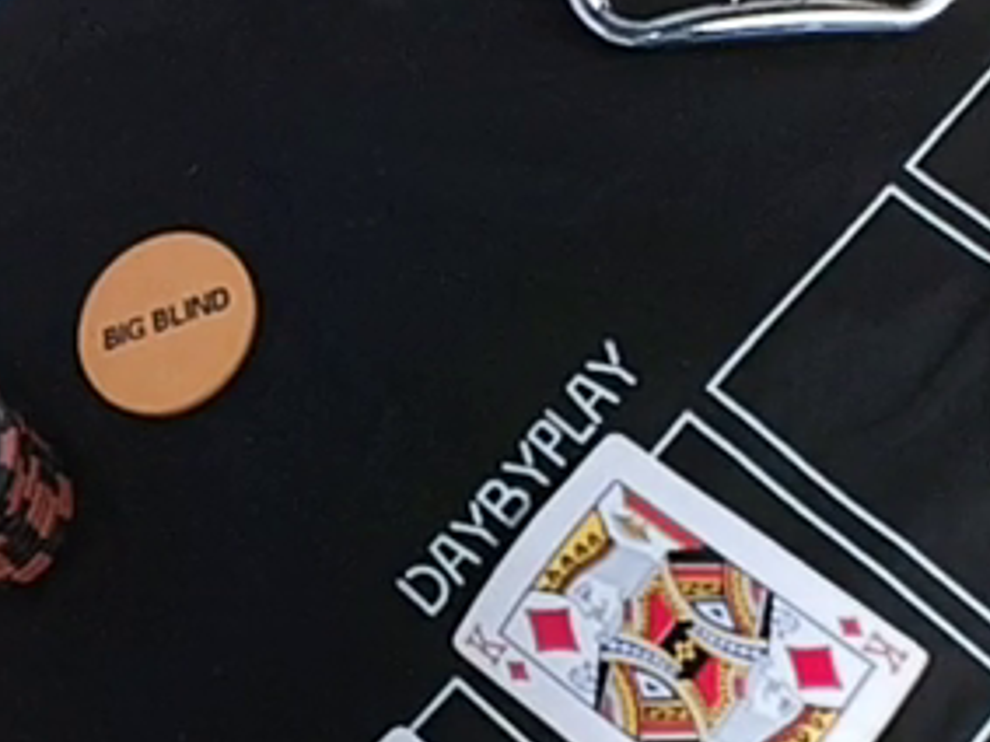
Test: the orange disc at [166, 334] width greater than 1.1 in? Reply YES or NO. YES.
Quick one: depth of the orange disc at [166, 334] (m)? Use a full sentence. The orange disc at [166, 334] has a depth from the camera of 0.281 m.
